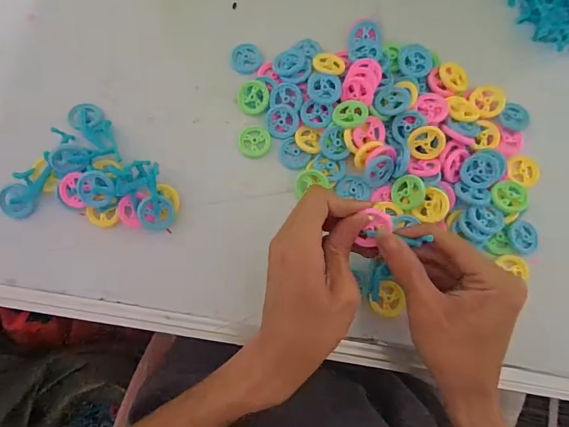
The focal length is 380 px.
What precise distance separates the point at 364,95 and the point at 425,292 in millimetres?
176

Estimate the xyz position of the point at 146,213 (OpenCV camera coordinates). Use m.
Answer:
(-0.115, 0.000, 0.311)

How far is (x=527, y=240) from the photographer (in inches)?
13.35

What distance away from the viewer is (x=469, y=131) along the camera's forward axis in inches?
13.24

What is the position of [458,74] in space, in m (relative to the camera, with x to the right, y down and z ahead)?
(0.156, -0.125, 0.353)

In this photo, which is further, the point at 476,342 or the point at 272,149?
the point at 272,149

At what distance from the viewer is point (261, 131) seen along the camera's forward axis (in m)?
0.344

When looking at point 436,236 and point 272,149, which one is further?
point 272,149

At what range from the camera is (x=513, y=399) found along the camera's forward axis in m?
0.454

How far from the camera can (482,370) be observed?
0.819 feet

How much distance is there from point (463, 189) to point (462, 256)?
0.339 ft

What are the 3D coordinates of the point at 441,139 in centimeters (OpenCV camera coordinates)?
(13.1, -6.2, 32.9)

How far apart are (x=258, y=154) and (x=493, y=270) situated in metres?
0.202

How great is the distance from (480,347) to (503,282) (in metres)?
0.043

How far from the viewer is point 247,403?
0.245 metres

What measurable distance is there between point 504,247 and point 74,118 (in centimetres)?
39.2

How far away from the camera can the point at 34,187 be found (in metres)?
0.317

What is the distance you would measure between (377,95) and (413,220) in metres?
0.114

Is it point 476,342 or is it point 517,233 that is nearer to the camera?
point 476,342

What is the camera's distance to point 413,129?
1.090 ft

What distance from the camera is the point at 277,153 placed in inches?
13.54
